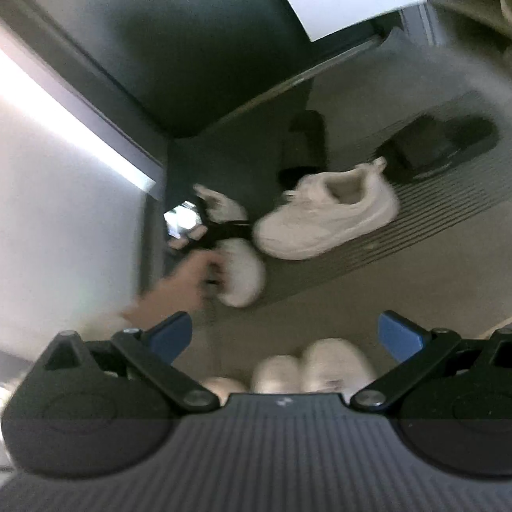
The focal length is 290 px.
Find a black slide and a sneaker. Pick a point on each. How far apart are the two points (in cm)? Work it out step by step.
Black slide: pixel (430, 146), depth ≈ 49.0 cm
Sneaker: pixel (332, 208), depth ≈ 49.0 cm
Offset across the image ≈ 23.5 cm
Depth offset = 49.0 - 49.0 = 0.0 cm
Total distance = √(offset across the image² + depth offset²) = √(23.5² + 0.0²) = 23.5 cm
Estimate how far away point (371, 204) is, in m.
0.49
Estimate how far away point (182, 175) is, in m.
0.92
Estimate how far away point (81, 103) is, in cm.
61.6
